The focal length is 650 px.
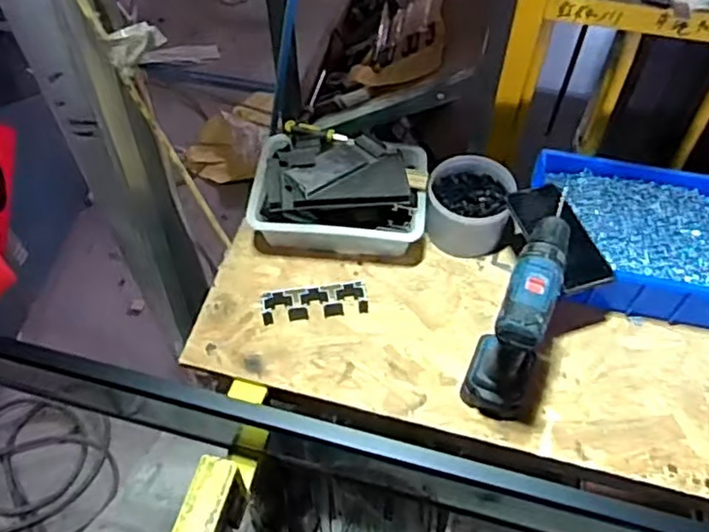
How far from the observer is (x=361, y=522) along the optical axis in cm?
125.4

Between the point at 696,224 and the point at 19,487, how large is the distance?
1.669 m

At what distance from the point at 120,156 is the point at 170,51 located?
2.055 metres

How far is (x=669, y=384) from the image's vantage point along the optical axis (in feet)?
2.598

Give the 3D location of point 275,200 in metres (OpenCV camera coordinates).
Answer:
(-0.103, -0.086, 0.849)

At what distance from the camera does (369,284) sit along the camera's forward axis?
0.883m

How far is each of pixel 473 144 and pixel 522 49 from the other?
6.86 inches

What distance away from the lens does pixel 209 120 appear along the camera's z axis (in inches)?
89.16

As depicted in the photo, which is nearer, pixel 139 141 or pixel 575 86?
pixel 139 141

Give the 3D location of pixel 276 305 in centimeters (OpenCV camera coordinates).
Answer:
(-10.3, 5.3, 85.4)

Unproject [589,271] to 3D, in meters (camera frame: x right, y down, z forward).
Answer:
(0.278, 0.007, 0.763)

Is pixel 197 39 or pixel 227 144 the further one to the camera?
pixel 197 39

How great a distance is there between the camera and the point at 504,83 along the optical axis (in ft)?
3.204

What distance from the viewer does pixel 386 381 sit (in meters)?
0.799

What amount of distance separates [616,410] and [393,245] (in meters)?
0.346

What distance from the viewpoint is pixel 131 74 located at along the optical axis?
2.221ft

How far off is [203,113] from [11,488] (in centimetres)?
143.7

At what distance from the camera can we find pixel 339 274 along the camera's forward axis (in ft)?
2.931

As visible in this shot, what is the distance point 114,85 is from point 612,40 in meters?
0.710

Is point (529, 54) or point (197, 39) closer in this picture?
point (529, 54)

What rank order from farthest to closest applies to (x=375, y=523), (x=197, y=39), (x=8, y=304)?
(x=197, y=39) → (x=8, y=304) → (x=375, y=523)

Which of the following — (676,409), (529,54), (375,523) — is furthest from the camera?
(375,523)

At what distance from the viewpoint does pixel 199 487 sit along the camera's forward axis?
739 millimetres
